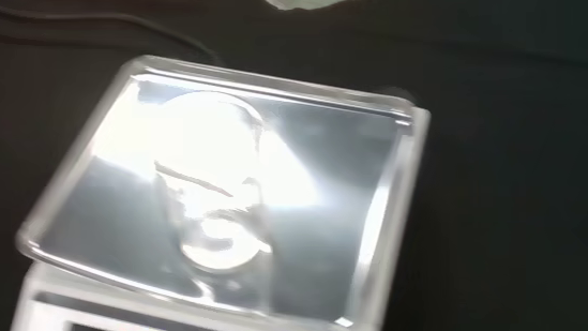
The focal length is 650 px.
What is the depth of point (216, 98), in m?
0.395
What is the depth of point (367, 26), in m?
0.537
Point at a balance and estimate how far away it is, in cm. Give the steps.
Location: (212, 235)
Edges: (23, 224), (385, 306)
Size in the image = √((385 - 23)² + (306 - 224)²) = 371 px
Real size ≈ 19.3 cm
Distance from the camera = focal length · real size / size in the image = 650 · 19.3 / 371 = 33.8 cm
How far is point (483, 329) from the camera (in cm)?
38.4
